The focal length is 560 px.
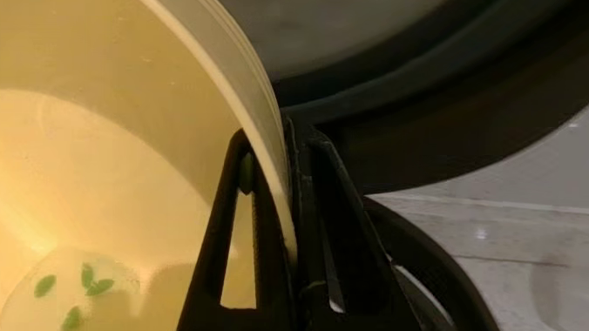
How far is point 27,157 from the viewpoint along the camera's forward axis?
0.182m

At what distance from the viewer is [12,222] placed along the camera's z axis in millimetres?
194

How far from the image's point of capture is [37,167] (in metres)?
0.184

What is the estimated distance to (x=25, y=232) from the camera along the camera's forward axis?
196mm
